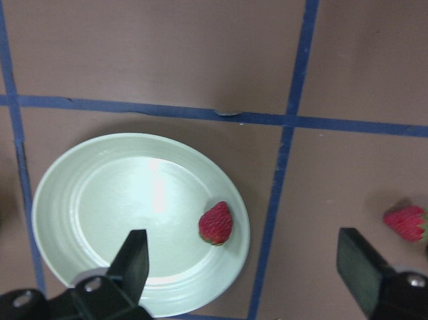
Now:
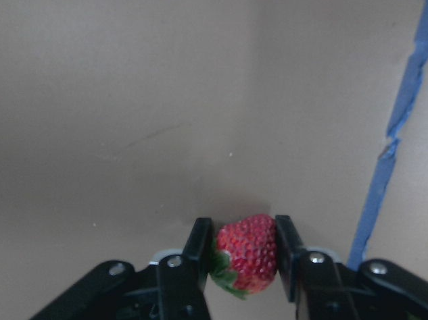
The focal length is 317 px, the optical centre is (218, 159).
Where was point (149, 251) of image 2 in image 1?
[396, 247]
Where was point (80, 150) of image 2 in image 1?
[384, 199]
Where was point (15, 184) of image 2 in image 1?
[351, 210]
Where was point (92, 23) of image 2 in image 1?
[410, 151]
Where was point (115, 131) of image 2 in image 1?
[402, 192]
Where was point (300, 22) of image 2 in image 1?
out of view
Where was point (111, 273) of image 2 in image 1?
on the gripper
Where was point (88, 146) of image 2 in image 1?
[389, 197]
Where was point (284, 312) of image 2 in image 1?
out of view
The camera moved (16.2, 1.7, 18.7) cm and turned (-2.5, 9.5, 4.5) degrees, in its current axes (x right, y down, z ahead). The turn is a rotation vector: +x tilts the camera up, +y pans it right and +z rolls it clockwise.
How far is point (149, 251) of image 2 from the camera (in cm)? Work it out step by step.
In image 1: (396, 247)
Lens distortion: small
With the camera's turn undone = (396, 247) rotated by (2.5, -9.5, -4.5) degrees = (336, 215)
Parallax in x = 336 − 149 = 187 px
Pixels from centre = 336 − 218 = 118 px
Depth = (focal length × move right − pixels from centre × move ahead) ÷ parallax = (317 × 16.2 − 118 × 18.7) ÷ 187 = (5135.4 − 2206.6) ÷ 187 = 2928.8 ÷ 187 = 15.7 cm
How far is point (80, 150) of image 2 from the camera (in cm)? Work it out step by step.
In image 1: (384, 199)
Lens distortion: small
With the camera's turn undone = (384, 199) rotated by (2.5, -9.5, -4.5) degrees = (323, 173)
Parallax in x = 323 − 80 = 243 px
Pixels from centre = 323 − 218 = 105 px
Depth = (focal length × move right − pixels from centre × move ahead) ÷ parallax = (317 × 16.2 − 105 × 18.7) ÷ 243 = (5135.4 − 1963.5) ÷ 243 = 3171.9 ÷ 243 = 13.1 cm
